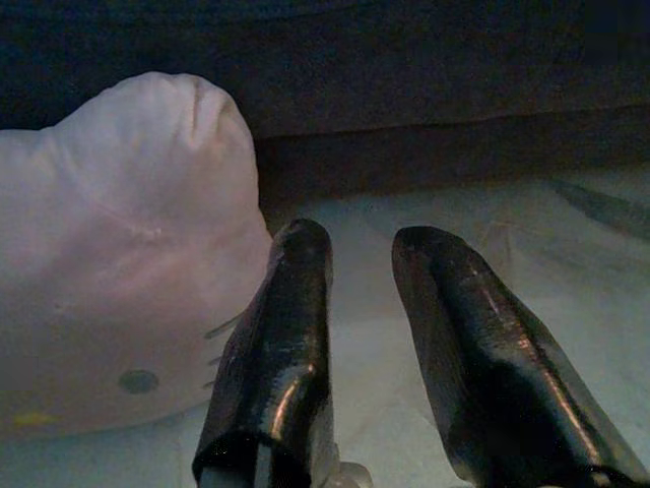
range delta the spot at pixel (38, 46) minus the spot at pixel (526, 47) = -46 millimeters
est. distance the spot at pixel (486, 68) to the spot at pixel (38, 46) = 309 millimeters
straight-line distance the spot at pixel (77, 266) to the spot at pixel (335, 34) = 232 millimeters
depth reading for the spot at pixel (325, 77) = 297 millimeters
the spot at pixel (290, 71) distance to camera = 289 millimeters
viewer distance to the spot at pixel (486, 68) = 308 millimeters
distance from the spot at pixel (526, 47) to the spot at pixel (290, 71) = 176 millimeters
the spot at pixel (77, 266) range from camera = 268 millimeters
